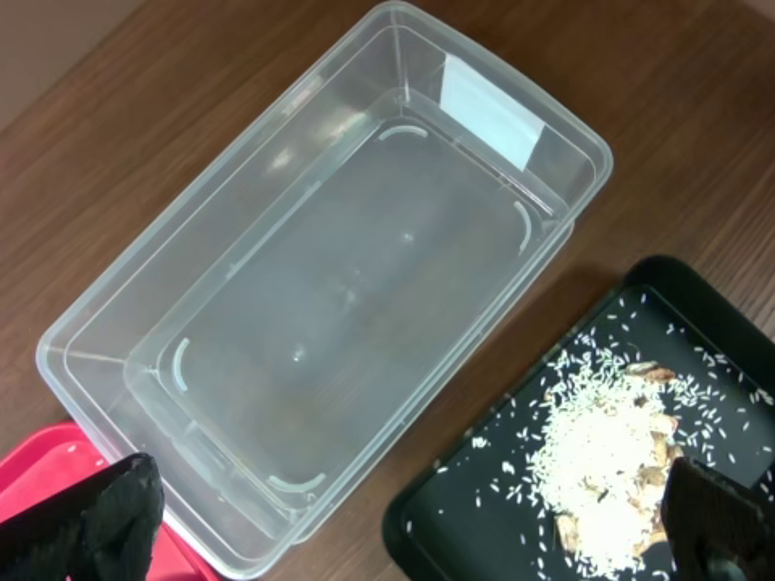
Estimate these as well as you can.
gripper lateral delta to the red tray at x=55, y=459 - Left by 26.2cm.
fingers to the red tray at x=55, y=459 forward along the gripper's pointing direction - 22.0cm.
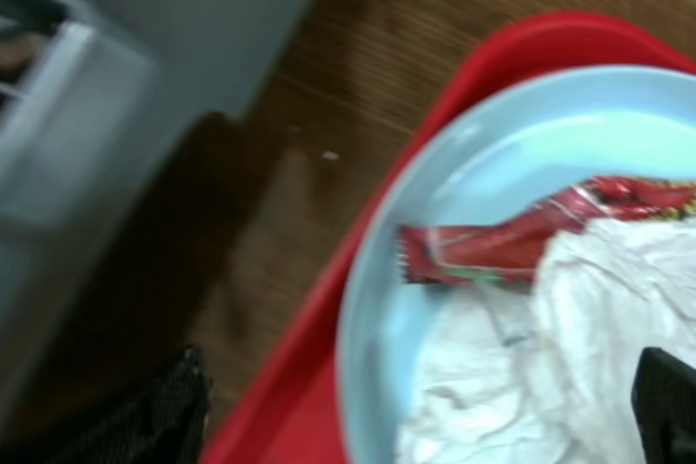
gripper lateral delta to the plate at x=602, y=120 - Right by 6.5cm.
fingers to the red tray at x=279, y=428 forward along the gripper's pointing direction - 4.2cm.
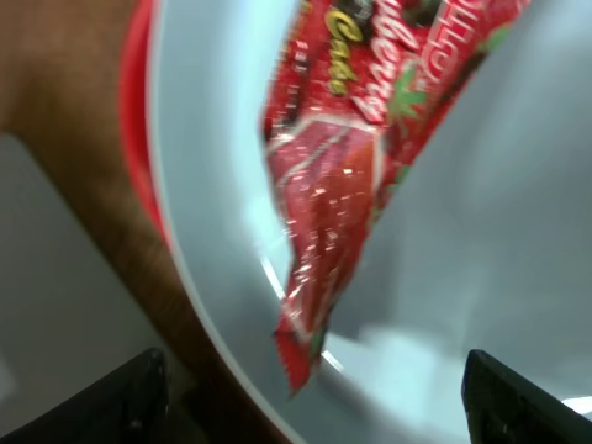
gripper lateral delta to the red wrapper at x=384, y=56 - Right by 1.6cm.
fingers to the red wrapper at x=384, y=56 forward along the gripper's pointing direction - 2.9cm.
